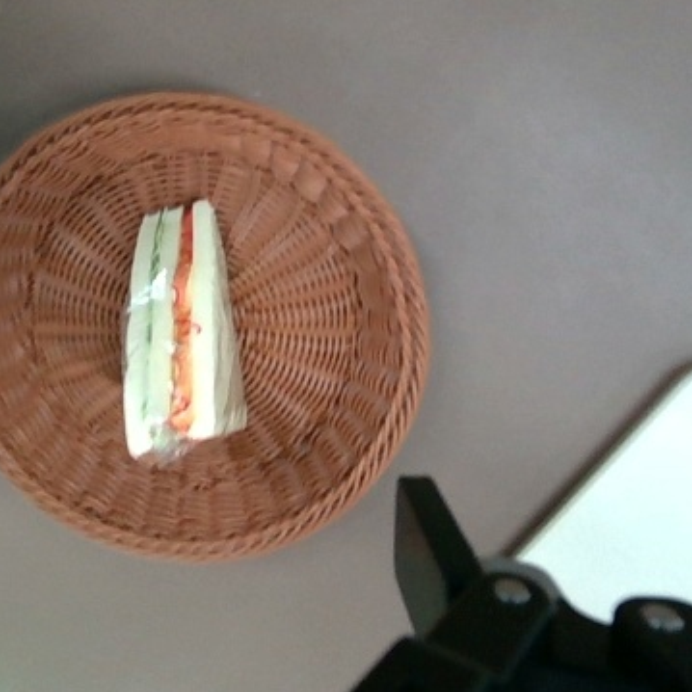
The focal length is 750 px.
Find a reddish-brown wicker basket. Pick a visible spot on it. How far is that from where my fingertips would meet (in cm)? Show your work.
Where the fingertips would meet: pixel (220, 482), depth ≈ 16.3 cm
Reddish-brown wicker basket: pixel (328, 290), depth ≈ 48.0 cm
Ahead = object depth - fingertip depth = 48.0 - 16.3 = 31.7 cm
Right of the fingertips ≈ 4.6 cm
Down from the fingertips ≈ -2.2 cm
Distance = sqrt(ahead^2 + right^2 + down^2) = sqrt(31.7^2 + 4.6^2 + (-2.2)^2) = 32.1 cm
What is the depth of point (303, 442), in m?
0.501
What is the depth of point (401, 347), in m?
0.446
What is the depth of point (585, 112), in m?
0.463
